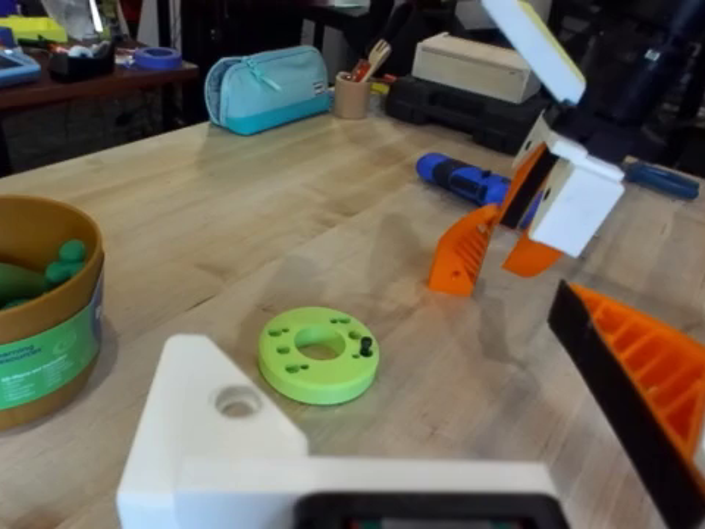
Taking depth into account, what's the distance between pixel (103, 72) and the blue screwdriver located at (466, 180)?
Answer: Approx. 87.1 cm
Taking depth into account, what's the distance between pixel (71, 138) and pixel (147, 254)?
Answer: Approx. 222.2 cm
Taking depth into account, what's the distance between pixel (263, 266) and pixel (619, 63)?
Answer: Approx. 31.4 cm
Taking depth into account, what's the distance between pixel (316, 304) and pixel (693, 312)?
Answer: Approx. 36.0 cm
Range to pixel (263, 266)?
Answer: Approx. 49.4 cm
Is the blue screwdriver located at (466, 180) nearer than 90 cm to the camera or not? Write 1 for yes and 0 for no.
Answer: 1
